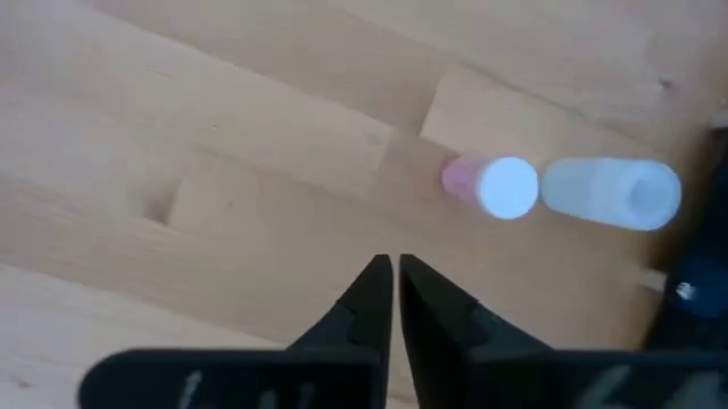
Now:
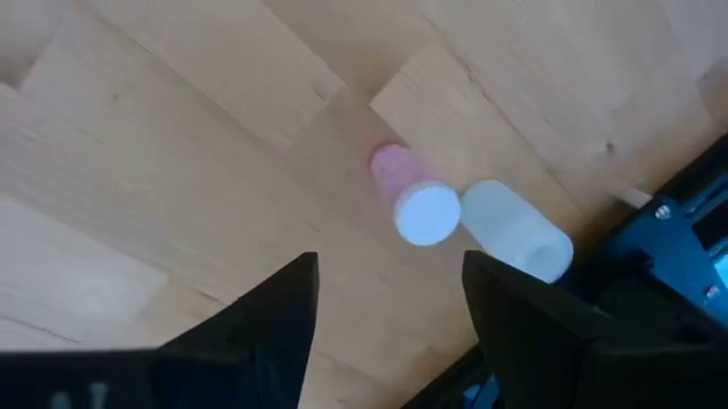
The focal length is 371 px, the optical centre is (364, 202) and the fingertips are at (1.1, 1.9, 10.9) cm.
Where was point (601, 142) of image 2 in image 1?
[653, 84]
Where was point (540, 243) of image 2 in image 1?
[635, 178]
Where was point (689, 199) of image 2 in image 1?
out of view
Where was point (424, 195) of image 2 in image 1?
[498, 167]
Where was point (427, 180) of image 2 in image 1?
[495, 158]
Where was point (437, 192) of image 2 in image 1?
[509, 162]
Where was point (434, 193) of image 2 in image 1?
[507, 163]
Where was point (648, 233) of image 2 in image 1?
out of view
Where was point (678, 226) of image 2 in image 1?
out of view
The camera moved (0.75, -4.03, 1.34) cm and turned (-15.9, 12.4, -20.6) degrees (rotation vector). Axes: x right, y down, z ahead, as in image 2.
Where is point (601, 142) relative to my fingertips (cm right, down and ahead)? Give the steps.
Match in image 1: (653, 84)
Lens distortion: small
With the camera's turn undone = (653, 84) rotated by (15.9, -12.4, 20.6) degrees = (598, 82)
Shift in y = 82 - 142 = -60 px
Pixels from centre = 82 - 202 = -120 px
Depth = (focal length · move down - pixels from centre · move ahead) / shift = (371 · (-4.03) - (-120) · 1.34) / (-60) = (-1495.13 - (-160.8)) / (-60) = -1334.33 / (-60) = 22.2 cm
Right of the camera ≈ 14.3 cm
Down from the camera ≈ -3.7 cm
From the fingertips = (right, down, depth) - fingertips = (14.3, -3.7, 22.2) - (1.1, 1.9, 10.9) = (13.2, -5.6, 11.3) cm
Would the fingertips close on that exact spot? no
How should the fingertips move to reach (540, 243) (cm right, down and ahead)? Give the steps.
Match in image 1: (635, 178)
Lens distortion: small
With the camera's turn undone = (635, 178) rotated by (15.9, -12.4, 20.6) degrees = (542, 158)
Shift in y = 158 - 243 = -85 px
Pixels from centre = 158 - 202 = -44 px
Depth = (focal length · move down - pixels from centre · move ahead) / shift = (371 · (-4.03) - (-44) · 1.34) / (-85) = (-1495.13 - (-58.96)) / (-85) = -1436.17 / (-85) = 16.9 cm
Right of the camera = (x - centre x) · depth / focal length = (540 - 364) · 16.9 / 371 = 8.0 cm
Down from the camera = (y - centre y) · depth / focal length = (243 - 202) · 16.9 / 371 = 1.9 cm
From the fingertips = (right, down, depth) - fingertips = (8.0, 1.9, 16.9) - (1.1, 1.9, 10.9) = (6.9, 0.0, 6.0) cm
Would the fingertips close on that exact spot? no
